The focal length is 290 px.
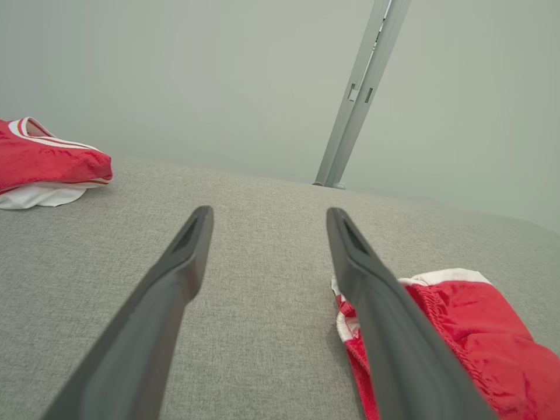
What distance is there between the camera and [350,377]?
0.206 metres

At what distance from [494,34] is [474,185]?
408 millimetres

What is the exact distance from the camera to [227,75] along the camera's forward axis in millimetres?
622

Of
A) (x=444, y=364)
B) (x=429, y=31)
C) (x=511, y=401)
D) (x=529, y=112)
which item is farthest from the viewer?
(x=529, y=112)

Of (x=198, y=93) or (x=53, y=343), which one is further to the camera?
(x=198, y=93)

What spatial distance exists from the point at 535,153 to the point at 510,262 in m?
0.649

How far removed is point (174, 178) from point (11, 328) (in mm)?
243

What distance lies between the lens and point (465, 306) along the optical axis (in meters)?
0.254

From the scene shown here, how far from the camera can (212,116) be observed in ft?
2.186

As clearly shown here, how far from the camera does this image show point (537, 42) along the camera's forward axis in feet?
2.200

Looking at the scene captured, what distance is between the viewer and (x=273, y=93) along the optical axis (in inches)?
25.86

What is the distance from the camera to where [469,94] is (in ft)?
2.367

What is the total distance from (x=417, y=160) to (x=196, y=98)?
0.608 meters

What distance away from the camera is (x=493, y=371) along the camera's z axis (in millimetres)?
182

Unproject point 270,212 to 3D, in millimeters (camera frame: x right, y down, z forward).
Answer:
(-12, 2, 355)

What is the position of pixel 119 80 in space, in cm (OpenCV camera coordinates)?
(-35.6, -29.0, 59.5)

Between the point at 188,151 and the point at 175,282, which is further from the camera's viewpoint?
the point at 188,151

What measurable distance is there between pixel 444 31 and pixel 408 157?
0.301m

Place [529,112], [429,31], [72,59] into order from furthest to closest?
[529,112]
[429,31]
[72,59]

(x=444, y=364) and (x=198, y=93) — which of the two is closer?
(x=444, y=364)

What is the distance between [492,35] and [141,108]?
2.697 ft

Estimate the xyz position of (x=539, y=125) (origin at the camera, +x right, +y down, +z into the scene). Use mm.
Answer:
(704, -230, 790)

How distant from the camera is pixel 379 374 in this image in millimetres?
68
